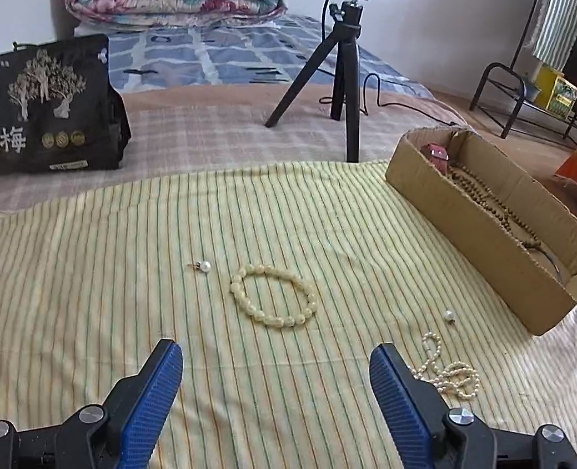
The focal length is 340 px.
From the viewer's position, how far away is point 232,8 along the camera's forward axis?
94.2 cm

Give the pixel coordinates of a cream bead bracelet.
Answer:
(275, 296)

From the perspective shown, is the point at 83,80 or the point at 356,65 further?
the point at 356,65

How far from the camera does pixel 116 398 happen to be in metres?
0.075

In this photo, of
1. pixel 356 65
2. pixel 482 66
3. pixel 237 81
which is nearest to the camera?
pixel 356 65

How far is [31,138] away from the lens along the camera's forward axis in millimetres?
283

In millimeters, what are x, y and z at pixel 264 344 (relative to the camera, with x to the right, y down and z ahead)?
(-16, 75, 226)

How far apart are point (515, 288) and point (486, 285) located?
33 mm

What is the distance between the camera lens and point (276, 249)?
0.951ft

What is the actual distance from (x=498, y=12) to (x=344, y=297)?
7.785 ft

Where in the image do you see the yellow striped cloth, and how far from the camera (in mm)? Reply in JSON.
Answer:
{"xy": [22, 309], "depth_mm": 199}

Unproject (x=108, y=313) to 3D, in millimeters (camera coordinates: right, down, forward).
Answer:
(-130, 55, 218)

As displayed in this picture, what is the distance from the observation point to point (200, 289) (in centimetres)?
24.9

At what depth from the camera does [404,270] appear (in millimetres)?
297

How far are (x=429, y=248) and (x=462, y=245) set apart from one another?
40mm

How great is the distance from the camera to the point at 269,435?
0.599 feet

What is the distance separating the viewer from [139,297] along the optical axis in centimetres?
23.4

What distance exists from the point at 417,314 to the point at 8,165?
458mm

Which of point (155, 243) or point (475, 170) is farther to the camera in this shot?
point (475, 170)

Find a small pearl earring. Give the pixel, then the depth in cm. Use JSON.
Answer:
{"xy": [204, 267], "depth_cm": 26.2}
